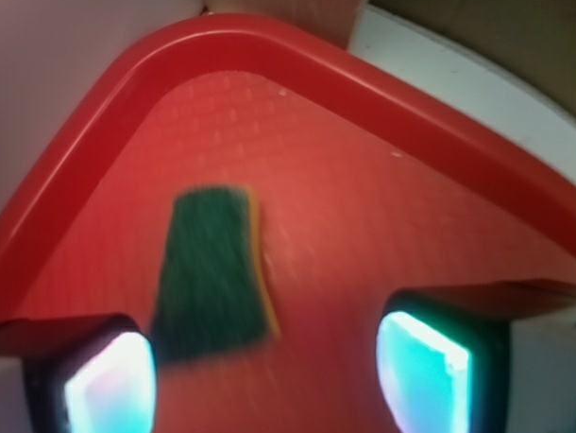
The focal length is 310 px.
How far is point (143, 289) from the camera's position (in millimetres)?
115

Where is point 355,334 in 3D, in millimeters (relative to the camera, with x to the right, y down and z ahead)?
(25, 43, 114)

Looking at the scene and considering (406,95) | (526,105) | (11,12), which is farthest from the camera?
(526,105)

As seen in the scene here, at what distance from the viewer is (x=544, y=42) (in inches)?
4.82

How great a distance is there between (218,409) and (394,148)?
0.12 m

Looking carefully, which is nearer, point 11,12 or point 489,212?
point 11,12

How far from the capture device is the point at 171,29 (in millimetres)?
124

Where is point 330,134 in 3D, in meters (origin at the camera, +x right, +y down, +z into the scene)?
(0.017, -0.034, 0.131)

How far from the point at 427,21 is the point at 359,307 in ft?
0.44

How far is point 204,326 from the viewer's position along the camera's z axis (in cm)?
8.4

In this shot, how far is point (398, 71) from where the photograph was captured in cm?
14.2

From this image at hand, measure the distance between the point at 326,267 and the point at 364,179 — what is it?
0.04 m

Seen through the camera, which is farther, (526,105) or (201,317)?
(526,105)

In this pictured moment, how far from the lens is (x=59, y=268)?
0.380 ft

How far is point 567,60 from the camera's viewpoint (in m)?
0.12

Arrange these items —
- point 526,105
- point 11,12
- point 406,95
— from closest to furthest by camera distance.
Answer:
point 11,12 < point 406,95 < point 526,105

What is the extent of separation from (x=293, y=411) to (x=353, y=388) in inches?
0.92

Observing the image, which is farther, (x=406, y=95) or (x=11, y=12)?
(x=406, y=95)

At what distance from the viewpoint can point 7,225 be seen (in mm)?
104

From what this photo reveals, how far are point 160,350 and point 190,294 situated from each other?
0.69 inches

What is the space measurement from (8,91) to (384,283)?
14.9 cm

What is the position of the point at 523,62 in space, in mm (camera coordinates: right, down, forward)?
(107, -70, 136)

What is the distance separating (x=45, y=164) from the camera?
0.11 meters
